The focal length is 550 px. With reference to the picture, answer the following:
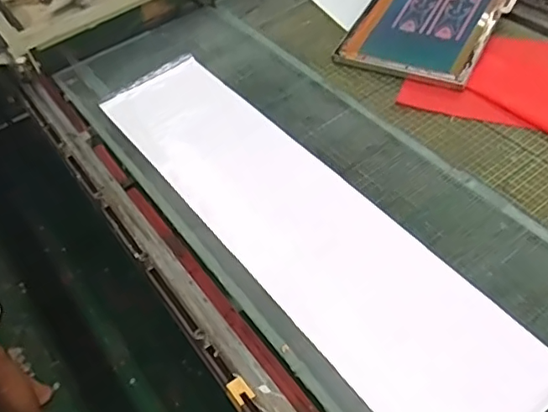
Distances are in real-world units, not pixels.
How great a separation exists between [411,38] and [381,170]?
0.54 meters

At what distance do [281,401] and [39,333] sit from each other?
139.4 cm

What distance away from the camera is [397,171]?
129.2 centimetres

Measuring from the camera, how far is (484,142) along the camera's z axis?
51.61 inches

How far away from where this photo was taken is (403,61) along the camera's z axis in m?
1.57

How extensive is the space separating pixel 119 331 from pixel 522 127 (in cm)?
147.5

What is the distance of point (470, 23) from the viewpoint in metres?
1.57

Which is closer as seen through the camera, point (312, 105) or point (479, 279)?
point (479, 279)

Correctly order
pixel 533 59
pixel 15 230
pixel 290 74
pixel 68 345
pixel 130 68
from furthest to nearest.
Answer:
pixel 15 230
pixel 68 345
pixel 130 68
pixel 290 74
pixel 533 59

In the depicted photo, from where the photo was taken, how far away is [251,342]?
1.34m

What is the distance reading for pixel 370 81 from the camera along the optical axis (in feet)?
5.01

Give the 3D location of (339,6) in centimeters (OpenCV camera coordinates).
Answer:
(21.6, -65.1, 179.5)

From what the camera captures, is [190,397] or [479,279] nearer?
[479,279]

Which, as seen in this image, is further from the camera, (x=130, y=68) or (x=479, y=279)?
(x=130, y=68)

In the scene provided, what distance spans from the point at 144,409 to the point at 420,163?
1.17 meters

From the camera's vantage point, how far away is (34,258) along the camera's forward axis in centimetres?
227.1

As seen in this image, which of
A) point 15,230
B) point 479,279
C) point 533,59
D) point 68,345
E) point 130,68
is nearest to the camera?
point 479,279

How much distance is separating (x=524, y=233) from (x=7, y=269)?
1.97 metres

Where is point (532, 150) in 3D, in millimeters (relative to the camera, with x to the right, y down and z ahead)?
(619, -132, 1278)

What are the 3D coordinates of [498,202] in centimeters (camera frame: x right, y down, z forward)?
(50.8, -0.9, 120.7)

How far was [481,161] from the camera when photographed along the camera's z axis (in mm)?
1278

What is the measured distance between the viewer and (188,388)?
175.8 centimetres

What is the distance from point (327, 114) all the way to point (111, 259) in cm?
113.1
